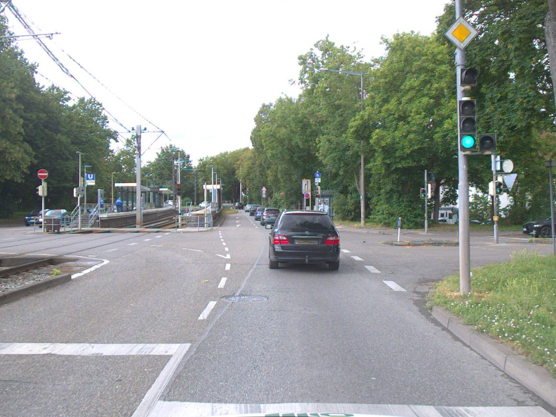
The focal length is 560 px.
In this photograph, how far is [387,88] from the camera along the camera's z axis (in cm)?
4162

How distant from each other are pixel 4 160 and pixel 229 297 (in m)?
53.4

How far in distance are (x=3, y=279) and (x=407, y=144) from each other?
27.3 meters

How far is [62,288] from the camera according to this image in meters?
10.6

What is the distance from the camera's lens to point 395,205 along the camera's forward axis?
1530 inches

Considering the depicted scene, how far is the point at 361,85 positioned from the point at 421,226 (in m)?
10.8

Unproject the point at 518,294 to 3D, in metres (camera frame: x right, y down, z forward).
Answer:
(3.26, 1.12, 7.61)

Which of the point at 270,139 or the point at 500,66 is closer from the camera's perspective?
the point at 500,66

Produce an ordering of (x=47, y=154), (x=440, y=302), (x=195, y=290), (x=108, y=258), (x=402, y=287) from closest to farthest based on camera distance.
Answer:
1. (x=440, y=302)
2. (x=195, y=290)
3. (x=402, y=287)
4. (x=108, y=258)
5. (x=47, y=154)

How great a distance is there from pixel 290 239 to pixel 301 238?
0.25 meters

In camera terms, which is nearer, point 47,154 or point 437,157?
point 437,157

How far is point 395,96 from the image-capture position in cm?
3943

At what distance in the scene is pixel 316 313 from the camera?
27.9ft

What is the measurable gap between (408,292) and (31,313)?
21.6ft

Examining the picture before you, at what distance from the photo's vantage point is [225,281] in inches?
464

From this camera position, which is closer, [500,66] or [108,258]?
[500,66]

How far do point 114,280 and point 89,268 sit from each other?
237 cm

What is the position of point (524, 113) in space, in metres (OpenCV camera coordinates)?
(5.16, -1.90, 11.71)

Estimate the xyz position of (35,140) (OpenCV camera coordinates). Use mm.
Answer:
(-27593, -7416, 63975)

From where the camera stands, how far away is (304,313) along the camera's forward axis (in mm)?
8309

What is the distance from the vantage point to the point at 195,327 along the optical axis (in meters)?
7.26

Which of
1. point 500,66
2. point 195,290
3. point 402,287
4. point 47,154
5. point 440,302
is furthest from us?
point 47,154

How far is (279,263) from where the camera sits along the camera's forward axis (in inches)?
547
